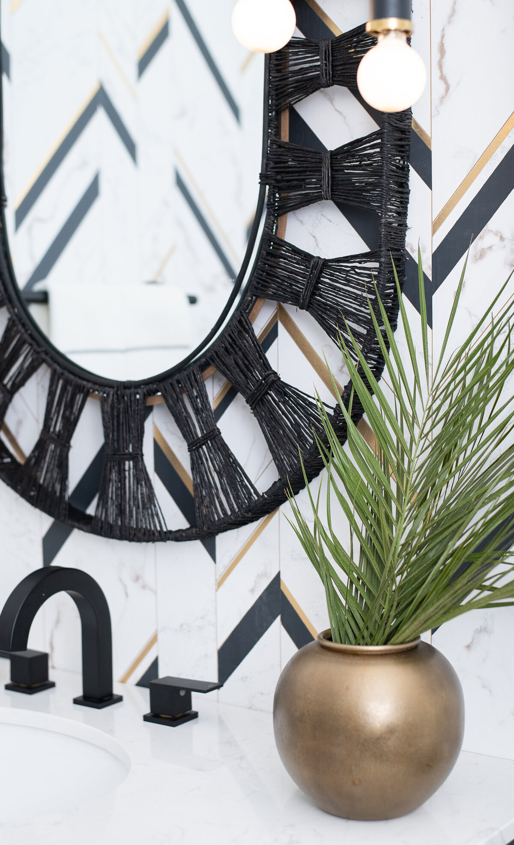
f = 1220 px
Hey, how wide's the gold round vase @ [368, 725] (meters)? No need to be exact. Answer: 0.21 meters.
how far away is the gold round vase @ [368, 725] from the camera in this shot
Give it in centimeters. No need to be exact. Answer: 132 centimeters.
